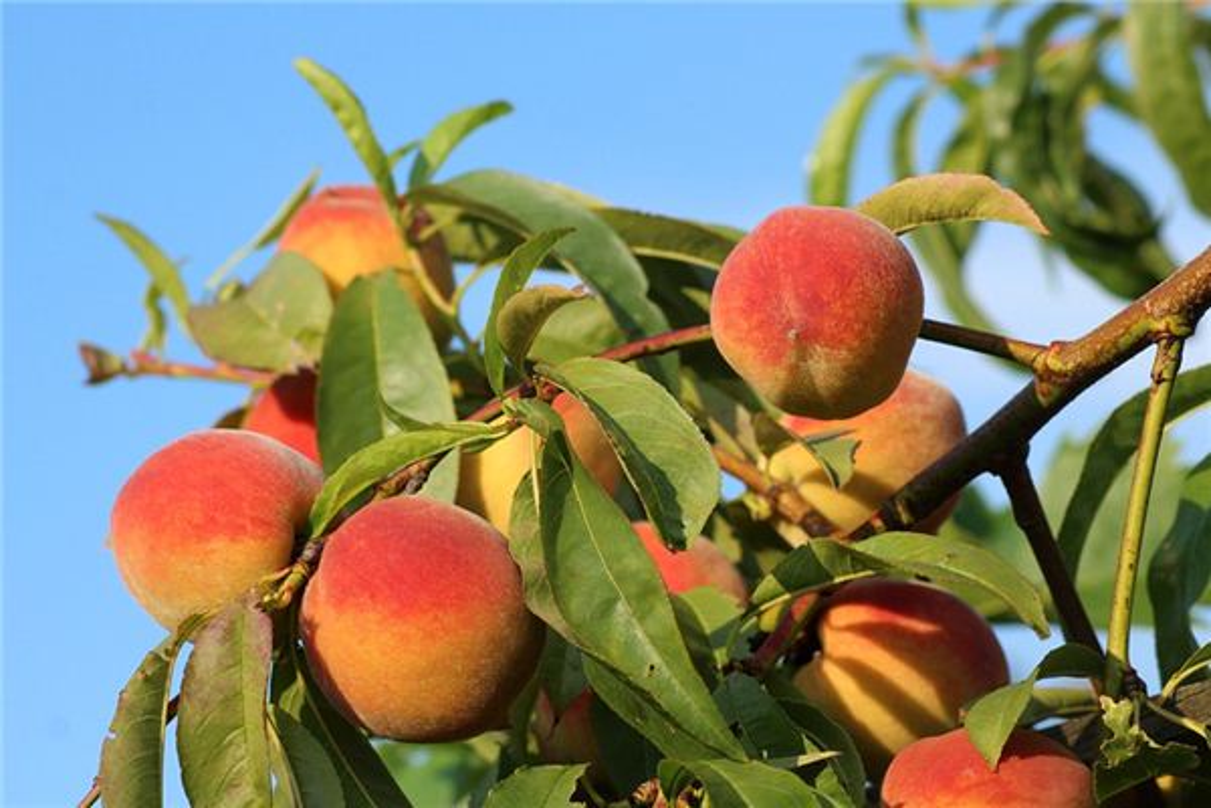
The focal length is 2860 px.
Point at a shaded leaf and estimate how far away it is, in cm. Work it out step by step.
Location: (380, 374)
Edges: (372, 275), (426, 491)
Apparent size = √((426 − 372)² + (491 − 275)²) = 223 px
Actual size ≈ 7.7 cm
Depth = focal length × actual size ÷ apparent size = 2860 × 7.7 ÷ 223 = 98.8 cm
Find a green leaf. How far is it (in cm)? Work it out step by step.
Location: (612, 598)
Edges: (543, 445), (725, 756)
Apparent size = √((725 − 543)² + (756 − 445)²) = 360 px
Actual size ≈ 9.5 cm
Depth = focal length × actual size ÷ apparent size = 2860 × 9.5 ÷ 360 = 75.5 cm
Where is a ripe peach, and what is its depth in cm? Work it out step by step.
Location: (418, 623)
Edges: (364, 508), (473, 734)
Apparent size = √((473 − 364)² + (734 − 508)²) = 251 px
Actual size ≈ 7.1 cm
Depth = focal length × actual size ÷ apparent size = 2860 × 7.1 ÷ 251 = 80.9 cm
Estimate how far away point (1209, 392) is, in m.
0.911
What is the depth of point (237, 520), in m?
0.841
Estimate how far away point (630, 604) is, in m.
0.756
